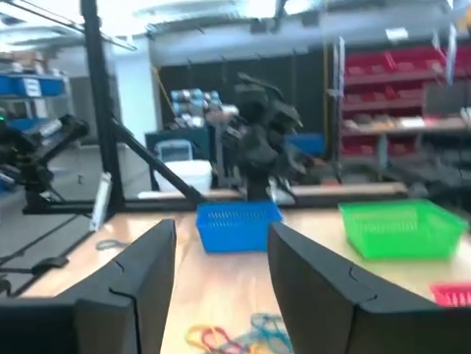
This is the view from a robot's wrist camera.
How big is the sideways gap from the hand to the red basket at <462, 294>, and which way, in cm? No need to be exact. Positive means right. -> +26
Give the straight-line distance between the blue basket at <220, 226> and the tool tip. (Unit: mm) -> 438
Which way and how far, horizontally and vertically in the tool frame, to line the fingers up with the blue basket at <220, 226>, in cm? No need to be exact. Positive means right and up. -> +3, -21
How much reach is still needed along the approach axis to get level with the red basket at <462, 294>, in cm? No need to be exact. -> 16
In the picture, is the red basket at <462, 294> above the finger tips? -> no
